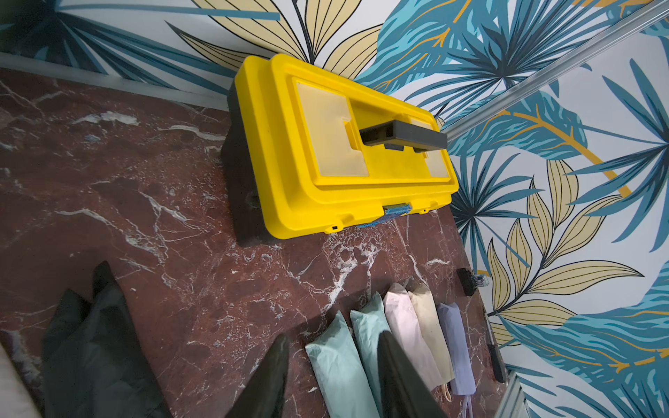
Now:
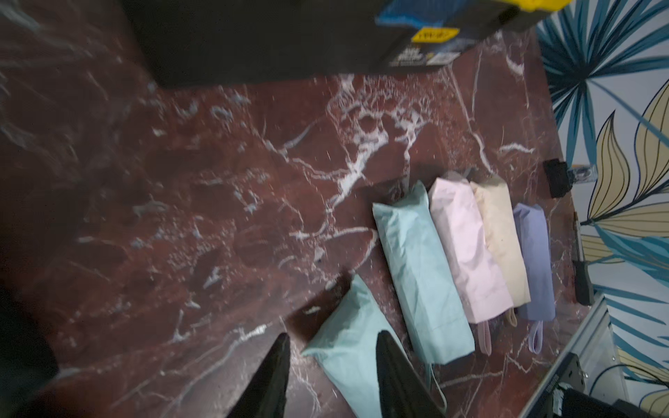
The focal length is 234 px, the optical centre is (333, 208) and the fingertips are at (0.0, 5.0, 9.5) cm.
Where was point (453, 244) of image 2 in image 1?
[400, 336]
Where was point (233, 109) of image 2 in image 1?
[272, 254]
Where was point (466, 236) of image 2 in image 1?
[408, 330]
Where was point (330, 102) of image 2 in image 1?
[324, 243]
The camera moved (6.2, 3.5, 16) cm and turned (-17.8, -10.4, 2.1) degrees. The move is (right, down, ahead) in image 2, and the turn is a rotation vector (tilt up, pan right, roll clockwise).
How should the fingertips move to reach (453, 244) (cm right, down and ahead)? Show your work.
Match in image 1: (400, 336)
Lens distortion: small
Without the rotation = (400, 336) rotated by (17.8, 10.4, -2.1) degrees = (442, 255)
Parallax in x = 442 − 453 = -11 px
Pixels from centre = 442 − 333 = 109 px
Depth = (focal length × move right − pixels from centre × move ahead) ÷ parallax = (234 × 6.2 − 109 × 16) ÷ (-11) = (1450.8 − 1744) ÷ (-11) = -293.2 ÷ (-11) = 26.7 cm
Right of the camera ≈ 13.7 cm
Down from the camera ≈ 3.9 cm
Offset = (right, down, depth) − fingertips = (13.7, 3.9, 26.7) − (0.0, 5.0, 9.5) = (13.7, -1.1, 17.2) cm
Between the fingers? no
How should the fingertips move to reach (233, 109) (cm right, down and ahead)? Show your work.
Match in image 1: (272, 254)
Lens distortion: small
Without the rotation = (272, 254) rotated by (17.8, 10.4, -2.1) degrees = (317, 182)
Parallax in x = 317 − 233 = 84 px
Pixels from centre = 317 − 333 = -16 px
Depth = (focal length × move right − pixels from centre × move ahead) ÷ parallax = (234 × 6.2 − (-16) × 16) ÷ 84 = (1450.8 − (-256)) ÷ 84 = 1706.8 ÷ 84 = 20.3 cm
Right of the camera ≈ -8.8 cm
Down from the camera ≈ -8.0 cm
Offset = (right, down, depth) − fingertips = (-8.8, -8.0, 20.3) − (0.0, 5.0, 9.5) = (-8.8, -13.0, 10.8) cm
Between the fingers? no
